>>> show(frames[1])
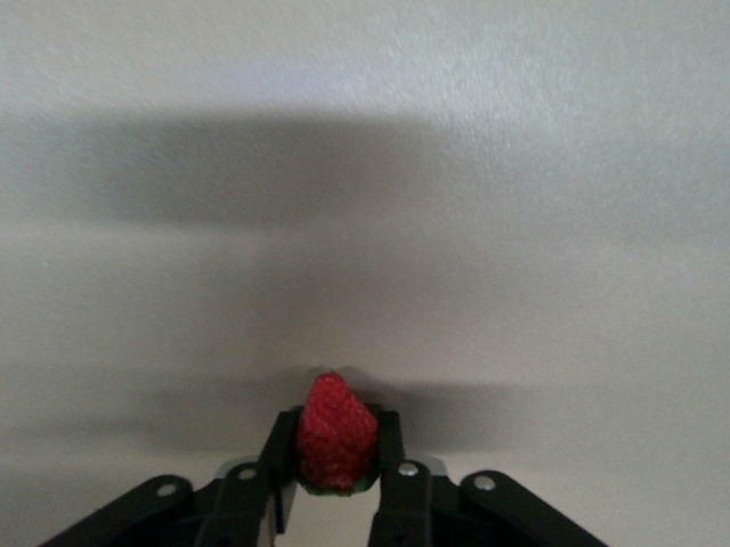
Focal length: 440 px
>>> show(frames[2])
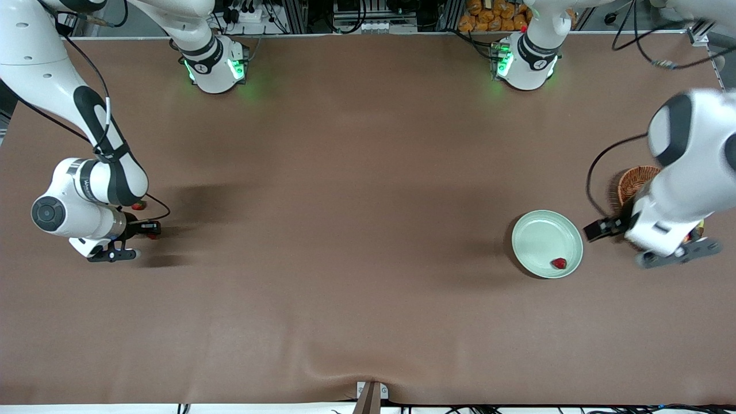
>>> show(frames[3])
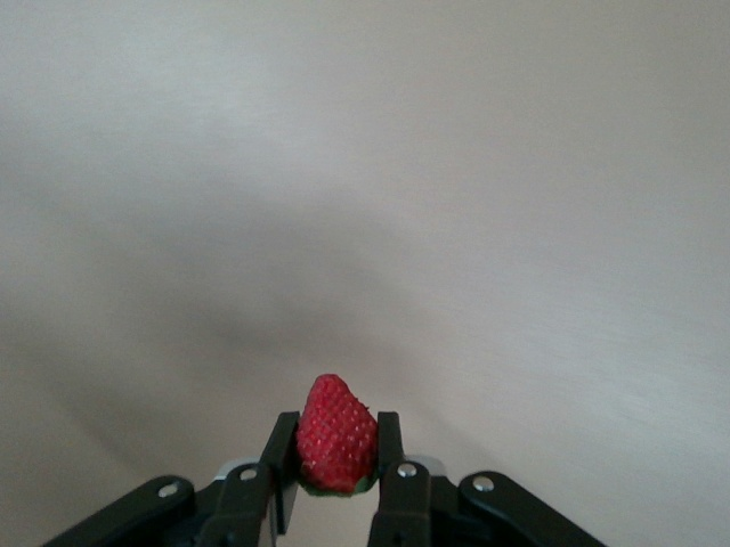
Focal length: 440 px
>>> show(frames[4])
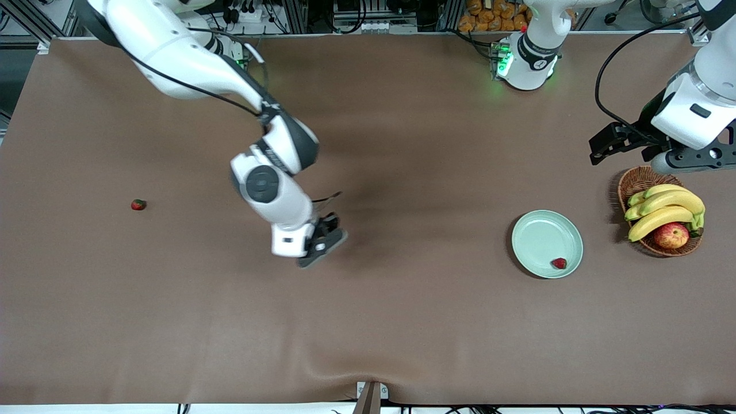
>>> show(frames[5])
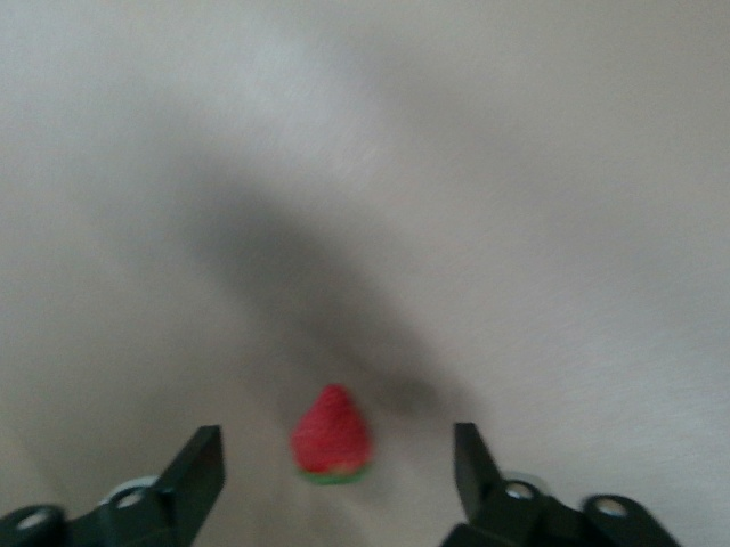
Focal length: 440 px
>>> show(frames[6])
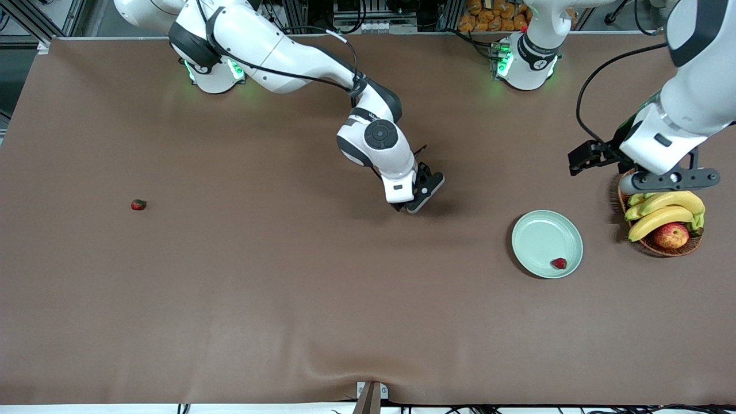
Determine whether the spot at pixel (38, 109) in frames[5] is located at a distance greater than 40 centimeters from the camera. Nope.
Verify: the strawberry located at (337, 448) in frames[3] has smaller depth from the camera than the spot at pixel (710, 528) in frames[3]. Yep.
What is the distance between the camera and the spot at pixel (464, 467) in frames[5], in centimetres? 13.2 centimeters.
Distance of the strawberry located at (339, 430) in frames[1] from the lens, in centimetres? 13.7 centimeters.
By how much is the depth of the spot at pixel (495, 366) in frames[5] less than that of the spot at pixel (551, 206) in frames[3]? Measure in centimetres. 4.9 centimeters.
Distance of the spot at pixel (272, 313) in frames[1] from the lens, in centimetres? 14.8 centimeters.
